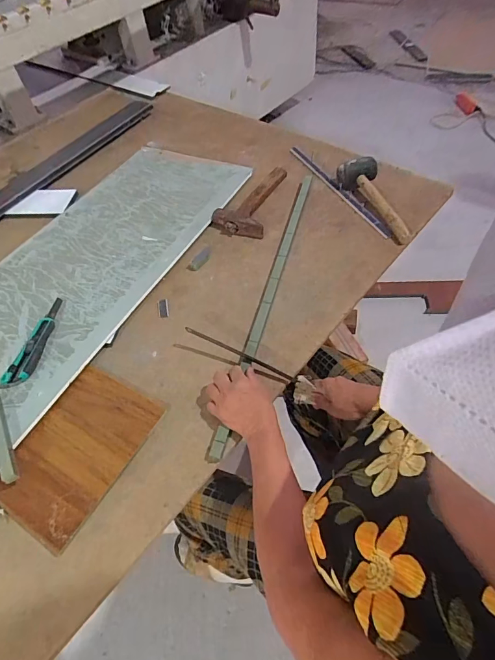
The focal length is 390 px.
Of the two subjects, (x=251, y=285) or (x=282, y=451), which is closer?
(x=282, y=451)

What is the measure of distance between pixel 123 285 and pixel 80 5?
0.780 meters

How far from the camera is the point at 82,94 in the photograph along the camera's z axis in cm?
137.6

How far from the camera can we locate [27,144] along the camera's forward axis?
1164 millimetres

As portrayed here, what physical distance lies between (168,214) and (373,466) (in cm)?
74.7

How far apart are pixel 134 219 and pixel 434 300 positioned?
3.220ft

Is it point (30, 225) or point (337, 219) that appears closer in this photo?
point (337, 219)

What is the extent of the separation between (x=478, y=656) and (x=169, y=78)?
1.791m

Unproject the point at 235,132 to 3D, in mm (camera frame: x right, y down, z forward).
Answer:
(-34, -554, 1097)

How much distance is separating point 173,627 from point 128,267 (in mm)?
827

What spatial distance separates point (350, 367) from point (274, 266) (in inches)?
9.69

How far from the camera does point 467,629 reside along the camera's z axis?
6.85 inches

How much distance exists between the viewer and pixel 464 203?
1492 millimetres

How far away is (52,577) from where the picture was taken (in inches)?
19.99

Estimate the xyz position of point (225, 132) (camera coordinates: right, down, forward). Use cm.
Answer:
(-6.3, -55.2, 109.7)

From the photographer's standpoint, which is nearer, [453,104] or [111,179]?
[111,179]

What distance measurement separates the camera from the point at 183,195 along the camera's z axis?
93.1 cm

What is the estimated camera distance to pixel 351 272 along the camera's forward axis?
0.759 m

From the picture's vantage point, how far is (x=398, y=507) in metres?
0.249

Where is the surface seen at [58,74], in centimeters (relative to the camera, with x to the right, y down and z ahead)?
(-71.1, -96.0, 147.0)

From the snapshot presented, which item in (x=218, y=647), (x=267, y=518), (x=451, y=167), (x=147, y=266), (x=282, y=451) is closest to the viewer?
(x=267, y=518)

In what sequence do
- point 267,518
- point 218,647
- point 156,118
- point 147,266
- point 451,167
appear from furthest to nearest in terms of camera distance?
point 451,167
point 156,118
point 218,647
point 147,266
point 267,518

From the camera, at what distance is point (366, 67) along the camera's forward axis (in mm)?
2367
